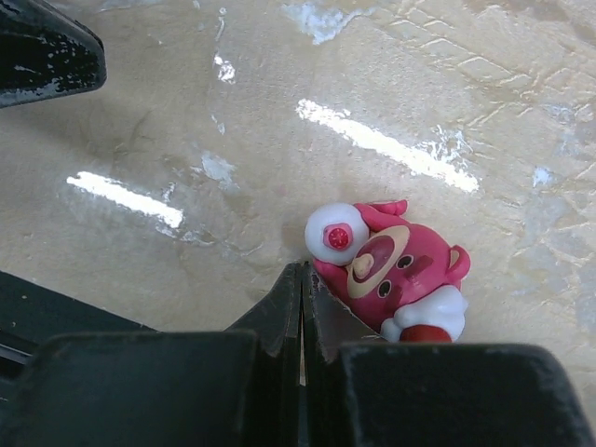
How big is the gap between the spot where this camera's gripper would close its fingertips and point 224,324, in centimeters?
4.0

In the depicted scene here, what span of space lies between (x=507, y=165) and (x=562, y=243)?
0.043 metres

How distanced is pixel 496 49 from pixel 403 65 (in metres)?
0.038

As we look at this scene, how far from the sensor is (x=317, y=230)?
0.419 ft

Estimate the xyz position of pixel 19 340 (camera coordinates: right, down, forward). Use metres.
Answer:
(-0.119, 0.046, 0.150)

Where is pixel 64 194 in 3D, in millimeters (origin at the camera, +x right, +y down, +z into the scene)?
(-96, -14, 144)

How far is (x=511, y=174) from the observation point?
0.496ft

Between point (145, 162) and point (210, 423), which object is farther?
point (145, 162)

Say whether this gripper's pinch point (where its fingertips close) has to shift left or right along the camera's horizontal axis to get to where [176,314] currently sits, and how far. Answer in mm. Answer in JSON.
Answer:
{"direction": "left", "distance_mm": 53}

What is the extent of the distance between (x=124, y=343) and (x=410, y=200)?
13.3 cm

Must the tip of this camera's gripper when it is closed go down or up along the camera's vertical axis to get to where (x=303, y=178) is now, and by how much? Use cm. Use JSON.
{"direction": "up", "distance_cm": 3.8}

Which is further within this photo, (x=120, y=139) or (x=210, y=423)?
(x=120, y=139)

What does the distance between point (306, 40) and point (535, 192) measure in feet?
0.369

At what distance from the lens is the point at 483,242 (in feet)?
0.507

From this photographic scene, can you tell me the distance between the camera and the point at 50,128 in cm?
14.0

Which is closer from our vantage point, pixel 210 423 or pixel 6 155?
pixel 210 423

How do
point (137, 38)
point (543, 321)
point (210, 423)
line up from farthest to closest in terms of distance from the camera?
point (543, 321), point (137, 38), point (210, 423)

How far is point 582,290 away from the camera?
0.159m

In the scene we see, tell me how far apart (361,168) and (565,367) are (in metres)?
0.131

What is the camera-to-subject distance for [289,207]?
0.488ft

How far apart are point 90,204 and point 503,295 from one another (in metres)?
0.177

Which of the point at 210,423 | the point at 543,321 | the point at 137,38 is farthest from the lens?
the point at 543,321

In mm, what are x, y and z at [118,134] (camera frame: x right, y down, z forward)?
(-73, -37, 142)

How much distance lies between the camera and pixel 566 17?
0.143m

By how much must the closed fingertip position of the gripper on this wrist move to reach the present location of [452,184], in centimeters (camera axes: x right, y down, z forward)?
(6.2, -3.6, 0.1)

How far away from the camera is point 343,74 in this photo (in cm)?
14.3

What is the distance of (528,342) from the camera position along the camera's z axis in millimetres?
162
